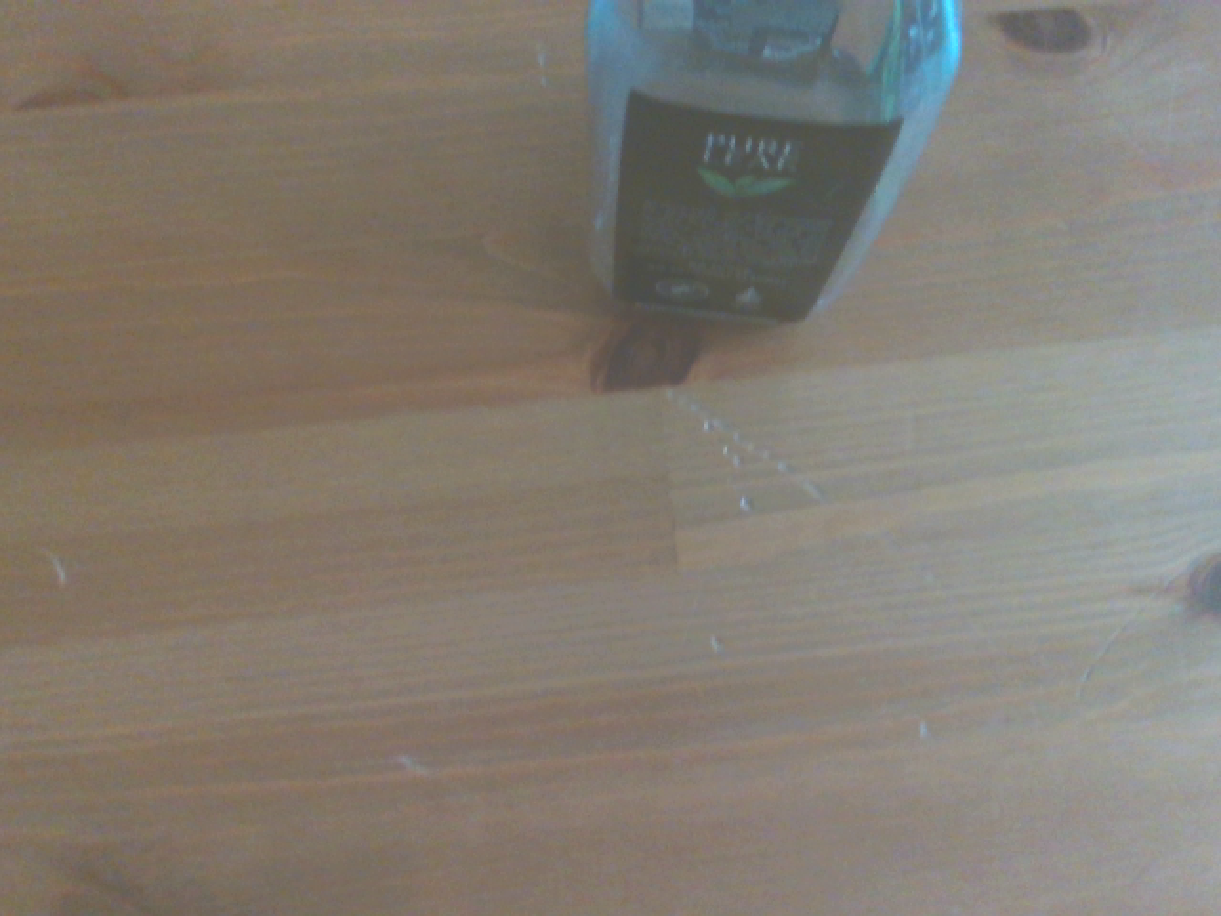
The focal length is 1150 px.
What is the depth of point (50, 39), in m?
0.319
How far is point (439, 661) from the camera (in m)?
0.285
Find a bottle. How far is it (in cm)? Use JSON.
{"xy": [765, 124], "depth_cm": 21.0}
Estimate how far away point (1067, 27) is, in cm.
32.3
